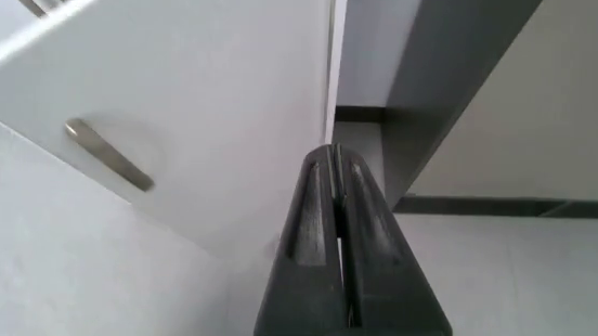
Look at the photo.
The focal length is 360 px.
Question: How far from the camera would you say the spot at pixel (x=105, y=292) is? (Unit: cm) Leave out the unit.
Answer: 91.5

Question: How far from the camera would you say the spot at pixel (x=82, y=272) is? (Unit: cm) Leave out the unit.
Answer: 93.3

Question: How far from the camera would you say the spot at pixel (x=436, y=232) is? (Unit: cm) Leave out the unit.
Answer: 89.4

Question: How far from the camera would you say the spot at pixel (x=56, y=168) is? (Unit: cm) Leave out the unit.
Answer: 103.9

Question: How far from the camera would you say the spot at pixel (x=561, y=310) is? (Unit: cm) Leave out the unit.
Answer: 81.8

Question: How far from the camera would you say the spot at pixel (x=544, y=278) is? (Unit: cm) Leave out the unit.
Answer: 84.1

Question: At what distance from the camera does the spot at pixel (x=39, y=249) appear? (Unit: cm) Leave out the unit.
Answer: 96.1

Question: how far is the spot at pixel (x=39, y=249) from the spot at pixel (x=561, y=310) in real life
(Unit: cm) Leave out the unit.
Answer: 132.0

